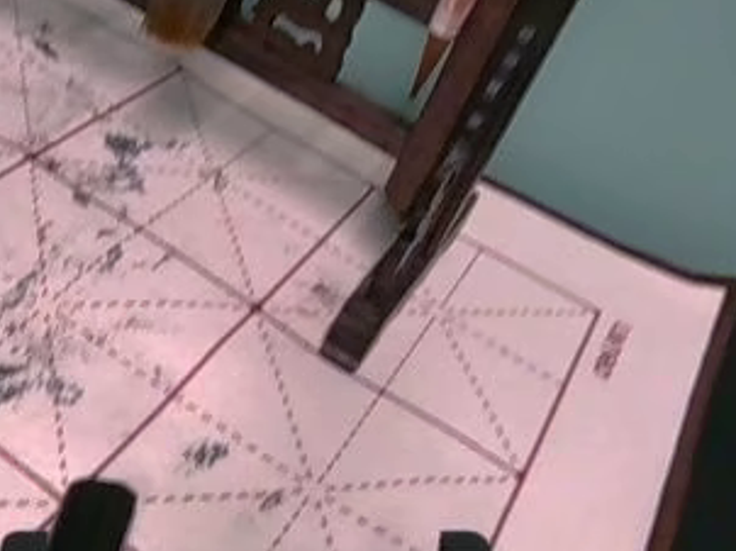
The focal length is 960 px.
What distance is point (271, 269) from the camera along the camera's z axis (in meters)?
0.34

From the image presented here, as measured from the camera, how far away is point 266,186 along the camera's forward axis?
14.52 inches

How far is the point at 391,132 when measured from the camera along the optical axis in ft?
1.05

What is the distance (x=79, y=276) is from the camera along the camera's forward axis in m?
0.30

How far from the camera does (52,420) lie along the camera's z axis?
0.26 m

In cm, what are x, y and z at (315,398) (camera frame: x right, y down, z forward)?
(-1.7, 3.8, 29.9)

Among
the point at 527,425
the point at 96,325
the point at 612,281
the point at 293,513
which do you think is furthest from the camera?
the point at 612,281

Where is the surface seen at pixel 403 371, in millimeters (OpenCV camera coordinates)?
(11, 32, 322)

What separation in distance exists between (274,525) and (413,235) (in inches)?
3.82

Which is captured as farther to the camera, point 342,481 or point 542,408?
point 542,408

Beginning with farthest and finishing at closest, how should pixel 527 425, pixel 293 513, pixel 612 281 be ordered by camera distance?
pixel 612 281 → pixel 527 425 → pixel 293 513

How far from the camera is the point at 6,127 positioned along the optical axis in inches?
13.32

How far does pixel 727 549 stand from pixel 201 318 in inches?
6.86

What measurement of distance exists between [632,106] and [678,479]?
0.492ft

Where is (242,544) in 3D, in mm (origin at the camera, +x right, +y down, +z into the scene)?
(-33, 71, 252)

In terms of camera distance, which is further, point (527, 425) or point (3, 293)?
point (527, 425)

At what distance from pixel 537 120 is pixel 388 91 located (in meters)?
0.06

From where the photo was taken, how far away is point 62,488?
0.798 ft

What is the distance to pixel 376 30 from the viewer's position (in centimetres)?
41.8

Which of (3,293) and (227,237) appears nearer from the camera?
(3,293)

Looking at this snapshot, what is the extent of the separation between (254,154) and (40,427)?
0.531 feet

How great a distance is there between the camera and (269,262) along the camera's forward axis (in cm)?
33.7

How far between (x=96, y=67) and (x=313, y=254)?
12.6 centimetres
